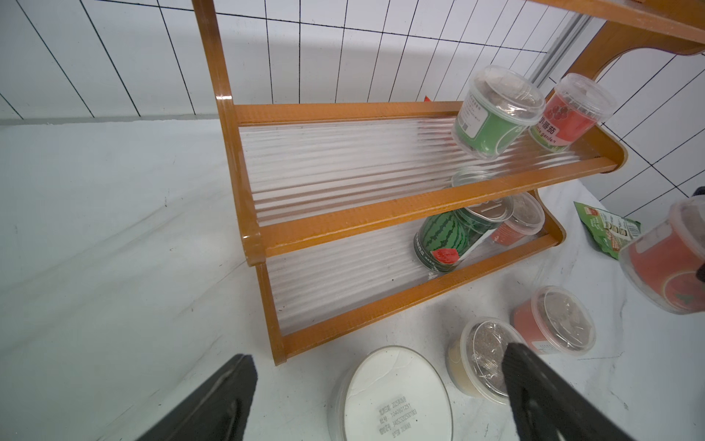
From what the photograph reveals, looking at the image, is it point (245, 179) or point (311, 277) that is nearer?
point (245, 179)

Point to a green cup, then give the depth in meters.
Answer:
(496,110), 0.221 meters

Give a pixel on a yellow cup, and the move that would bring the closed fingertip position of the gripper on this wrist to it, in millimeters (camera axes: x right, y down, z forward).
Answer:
(481,362), offset (120, 85, 158)

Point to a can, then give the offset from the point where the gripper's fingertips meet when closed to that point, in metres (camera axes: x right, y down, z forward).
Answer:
(446, 241), offset (0.098, -0.028, 0.200)

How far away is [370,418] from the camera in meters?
0.172

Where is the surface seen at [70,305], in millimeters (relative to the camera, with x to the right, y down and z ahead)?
(-290, 78, 244)

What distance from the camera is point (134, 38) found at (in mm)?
322

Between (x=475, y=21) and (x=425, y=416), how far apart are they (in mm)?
647

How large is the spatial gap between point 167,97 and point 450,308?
52.0cm

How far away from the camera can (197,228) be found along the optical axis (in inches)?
12.43

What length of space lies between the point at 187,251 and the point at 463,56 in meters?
0.646

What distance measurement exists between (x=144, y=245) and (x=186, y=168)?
0.122 metres

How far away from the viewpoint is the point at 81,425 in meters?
0.204

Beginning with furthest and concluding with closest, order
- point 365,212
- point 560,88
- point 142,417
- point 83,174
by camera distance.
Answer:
point 83,174, point 560,88, point 142,417, point 365,212

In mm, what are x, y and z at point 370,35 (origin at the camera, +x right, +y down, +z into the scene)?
(11, -314, 449)

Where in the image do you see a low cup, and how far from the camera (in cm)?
(523, 225), 34.6 cm

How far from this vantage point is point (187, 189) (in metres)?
0.342

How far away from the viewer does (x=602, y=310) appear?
0.404m

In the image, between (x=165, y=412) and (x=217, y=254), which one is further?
(x=217, y=254)

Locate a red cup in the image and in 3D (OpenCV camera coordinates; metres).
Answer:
[572, 114], at (0.240, -0.115, 0.285)

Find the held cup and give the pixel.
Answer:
(668, 264)

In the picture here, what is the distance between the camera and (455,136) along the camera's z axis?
0.912 ft

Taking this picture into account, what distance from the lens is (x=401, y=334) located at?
30.5cm
